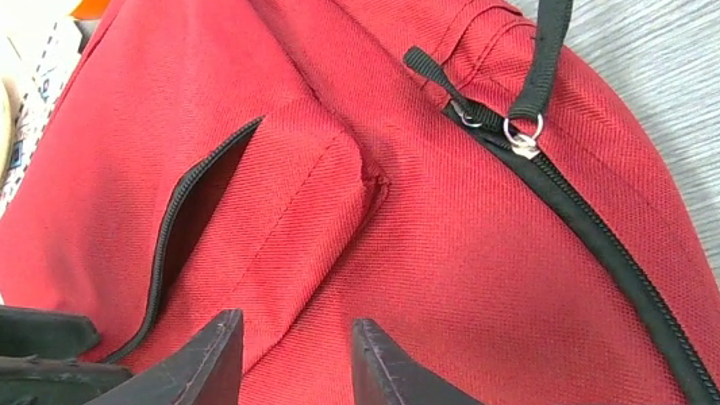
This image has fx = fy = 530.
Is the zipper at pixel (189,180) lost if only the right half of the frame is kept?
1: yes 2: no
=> 1
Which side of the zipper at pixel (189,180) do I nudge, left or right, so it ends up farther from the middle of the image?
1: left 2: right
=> 2
